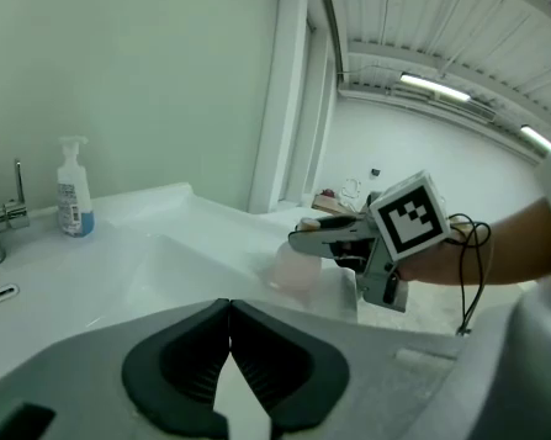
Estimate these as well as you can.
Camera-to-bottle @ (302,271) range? 28.9 centimetres
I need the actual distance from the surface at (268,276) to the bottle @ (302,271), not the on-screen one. 5.8 centimetres
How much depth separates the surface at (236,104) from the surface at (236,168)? 20.8 centimetres
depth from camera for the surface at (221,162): 88.8 centimetres
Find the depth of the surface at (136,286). 29.6 centimetres
